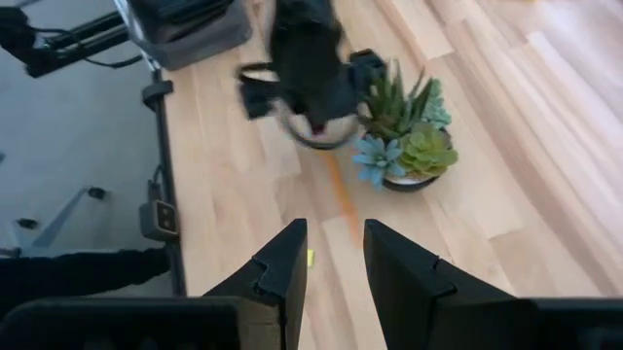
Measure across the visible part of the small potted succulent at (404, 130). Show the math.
Actual span ≈ 10.0 cm
Endpoints: (362, 120), (450, 141)
Span in pixels = √((450 − 362)² + (141 − 120)²) = 90 px
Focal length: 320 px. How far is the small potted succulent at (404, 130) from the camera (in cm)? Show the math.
Distance = focal length × actual span / span in pixels = 320 × 10.0 / 90 = 35.6 cm
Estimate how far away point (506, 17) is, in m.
0.48
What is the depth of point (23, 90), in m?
1.94
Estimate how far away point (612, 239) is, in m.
0.34
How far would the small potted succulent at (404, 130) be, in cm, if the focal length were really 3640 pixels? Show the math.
Distance = focal length × actual span / span in pixels = 3640 × 10.0 / 90 = 404.4 cm
